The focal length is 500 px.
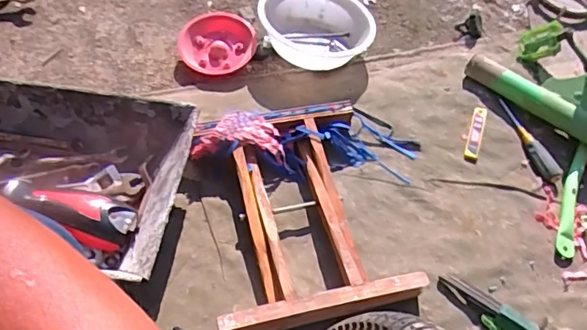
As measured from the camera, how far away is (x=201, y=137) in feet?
2.895

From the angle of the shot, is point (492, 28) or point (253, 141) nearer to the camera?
point (253, 141)

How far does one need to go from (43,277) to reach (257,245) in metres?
0.578

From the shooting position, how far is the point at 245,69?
1.071 m

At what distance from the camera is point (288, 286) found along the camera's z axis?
735mm

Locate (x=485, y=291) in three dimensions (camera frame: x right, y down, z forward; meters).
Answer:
(0.303, 0.200, 0.796)

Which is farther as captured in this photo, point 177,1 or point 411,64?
point 177,1

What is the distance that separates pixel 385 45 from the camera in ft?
3.688

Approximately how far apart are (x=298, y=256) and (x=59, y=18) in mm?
817

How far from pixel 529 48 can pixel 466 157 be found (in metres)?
0.324

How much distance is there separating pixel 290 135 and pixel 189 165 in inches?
7.44

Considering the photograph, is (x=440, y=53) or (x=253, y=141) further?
(x=440, y=53)

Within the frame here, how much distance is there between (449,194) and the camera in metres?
0.901

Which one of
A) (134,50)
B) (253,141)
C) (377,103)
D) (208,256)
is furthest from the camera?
(134,50)

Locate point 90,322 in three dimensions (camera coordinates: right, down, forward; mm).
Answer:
(-88, 68, 217)

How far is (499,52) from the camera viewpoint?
1.125 metres

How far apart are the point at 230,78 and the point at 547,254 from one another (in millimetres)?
682

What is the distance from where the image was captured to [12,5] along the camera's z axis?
116.2cm

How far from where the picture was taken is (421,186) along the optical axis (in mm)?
906

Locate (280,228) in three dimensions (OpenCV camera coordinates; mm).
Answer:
(-22, 107, 852)

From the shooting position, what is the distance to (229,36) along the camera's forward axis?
1120 mm

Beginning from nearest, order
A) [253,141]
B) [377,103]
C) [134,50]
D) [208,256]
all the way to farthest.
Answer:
1. [208,256]
2. [253,141]
3. [377,103]
4. [134,50]

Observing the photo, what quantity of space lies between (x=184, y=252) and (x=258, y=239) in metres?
0.126
